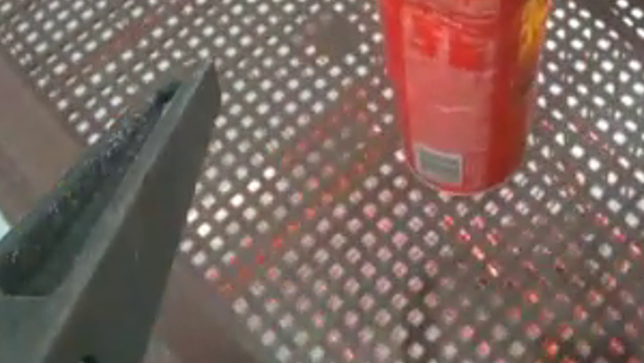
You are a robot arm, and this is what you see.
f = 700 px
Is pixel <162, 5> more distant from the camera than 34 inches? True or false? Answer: false
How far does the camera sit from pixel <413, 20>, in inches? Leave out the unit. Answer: 8.9
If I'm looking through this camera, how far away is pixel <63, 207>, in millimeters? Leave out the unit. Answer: 98
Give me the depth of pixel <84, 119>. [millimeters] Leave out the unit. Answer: 407
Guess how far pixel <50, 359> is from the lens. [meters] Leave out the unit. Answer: 0.079
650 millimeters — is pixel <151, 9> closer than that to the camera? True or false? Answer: true
